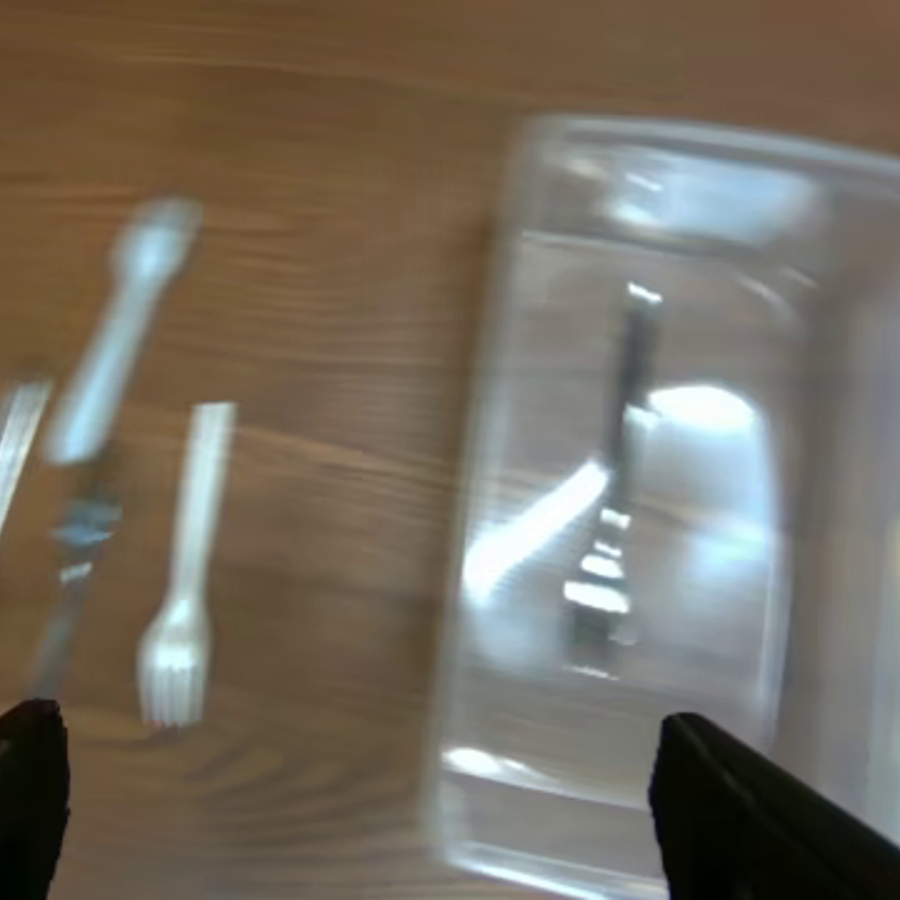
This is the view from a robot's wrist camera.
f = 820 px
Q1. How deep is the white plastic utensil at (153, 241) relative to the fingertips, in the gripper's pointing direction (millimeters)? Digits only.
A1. 385

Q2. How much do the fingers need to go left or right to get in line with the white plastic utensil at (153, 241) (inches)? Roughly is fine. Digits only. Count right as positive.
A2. -5

